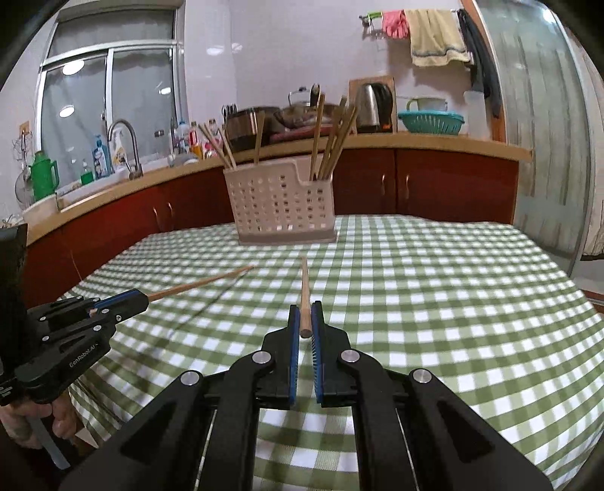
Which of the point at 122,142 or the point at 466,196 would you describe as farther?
the point at 122,142

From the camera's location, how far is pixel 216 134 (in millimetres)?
1168

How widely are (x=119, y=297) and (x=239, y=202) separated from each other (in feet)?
0.909

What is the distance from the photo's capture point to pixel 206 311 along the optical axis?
260 mm

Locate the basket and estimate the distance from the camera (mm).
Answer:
(281, 200), 375 mm

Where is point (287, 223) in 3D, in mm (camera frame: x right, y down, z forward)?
(-28, -53, 392)

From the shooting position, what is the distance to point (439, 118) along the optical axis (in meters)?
0.649

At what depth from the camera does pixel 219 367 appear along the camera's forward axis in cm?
18.1

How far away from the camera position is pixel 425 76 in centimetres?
77.1

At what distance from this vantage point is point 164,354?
196mm

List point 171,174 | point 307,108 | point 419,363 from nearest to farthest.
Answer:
point 419,363
point 171,174
point 307,108

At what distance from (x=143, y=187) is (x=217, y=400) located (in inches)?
33.98

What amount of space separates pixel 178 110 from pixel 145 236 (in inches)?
45.51

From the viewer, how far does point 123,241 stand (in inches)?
25.14

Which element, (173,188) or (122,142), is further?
(122,142)

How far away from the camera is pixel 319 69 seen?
1.058m

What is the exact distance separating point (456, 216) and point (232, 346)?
64.8 centimetres

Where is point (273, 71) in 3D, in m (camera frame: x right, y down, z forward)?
(-0.207, -1.255, 1.213)
